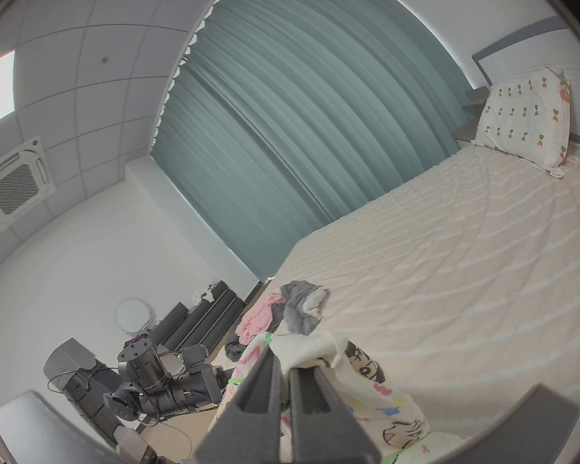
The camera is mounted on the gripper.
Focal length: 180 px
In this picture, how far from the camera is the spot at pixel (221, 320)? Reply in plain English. The z-distance from the camera to the spot at pixel (221, 320) is 2.2 metres.
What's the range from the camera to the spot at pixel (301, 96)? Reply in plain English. From the look of it, the spot at pixel (301, 96) is 1.4 metres from the camera.
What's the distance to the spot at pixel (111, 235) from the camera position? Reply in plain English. From the viewpoint of this photo, the spot at pixel (111, 235) is 1.9 metres away.
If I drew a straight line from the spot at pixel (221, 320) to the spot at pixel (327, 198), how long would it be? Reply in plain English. Taking depth into account, the spot at pixel (221, 320) and the spot at pixel (327, 198) are 2.0 metres apart.
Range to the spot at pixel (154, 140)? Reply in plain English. The spot at pixel (154, 140) is at a depth of 2.3 metres.
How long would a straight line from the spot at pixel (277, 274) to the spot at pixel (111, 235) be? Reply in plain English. The 3D distance between the spot at pixel (277, 274) and the spot at pixel (111, 235) comes to 2.5 metres.
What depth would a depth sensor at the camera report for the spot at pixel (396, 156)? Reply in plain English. The spot at pixel (396, 156) sits 1.3 metres from the camera.
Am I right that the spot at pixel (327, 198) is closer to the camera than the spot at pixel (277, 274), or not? No
